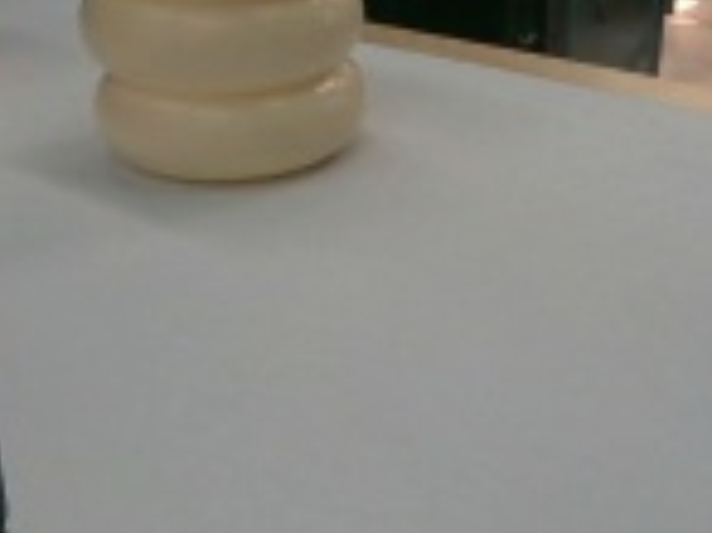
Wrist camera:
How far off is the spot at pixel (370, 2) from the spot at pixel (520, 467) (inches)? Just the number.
56.6
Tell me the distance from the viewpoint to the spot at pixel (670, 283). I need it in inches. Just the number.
12.2
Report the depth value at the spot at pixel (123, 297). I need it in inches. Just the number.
12.4
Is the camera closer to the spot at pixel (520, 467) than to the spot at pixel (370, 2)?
Yes
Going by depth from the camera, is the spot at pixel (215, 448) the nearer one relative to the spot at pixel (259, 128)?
Yes
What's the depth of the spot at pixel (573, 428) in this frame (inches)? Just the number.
9.7
